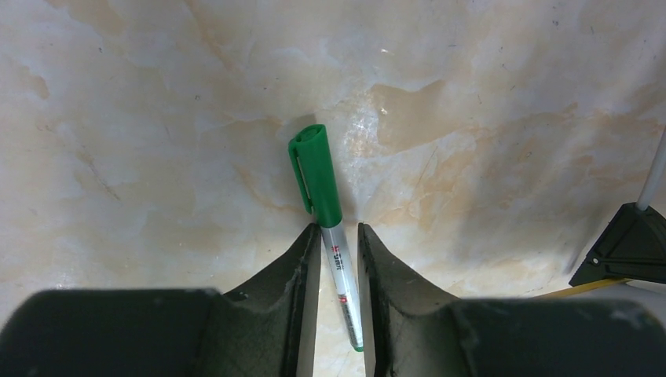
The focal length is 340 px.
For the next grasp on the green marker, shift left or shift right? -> left
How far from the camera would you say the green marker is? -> 5in
